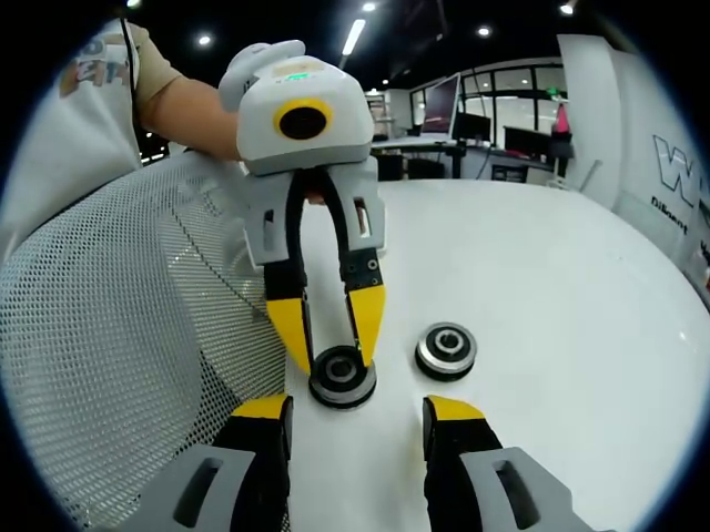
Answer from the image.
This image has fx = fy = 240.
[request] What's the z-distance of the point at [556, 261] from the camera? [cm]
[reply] 24.2 cm
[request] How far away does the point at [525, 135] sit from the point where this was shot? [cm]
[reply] 179.0 cm
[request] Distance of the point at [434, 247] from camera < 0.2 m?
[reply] no
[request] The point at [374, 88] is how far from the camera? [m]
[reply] 3.402 m
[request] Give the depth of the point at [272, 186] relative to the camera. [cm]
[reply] 12.9 cm
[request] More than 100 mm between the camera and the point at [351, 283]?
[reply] yes
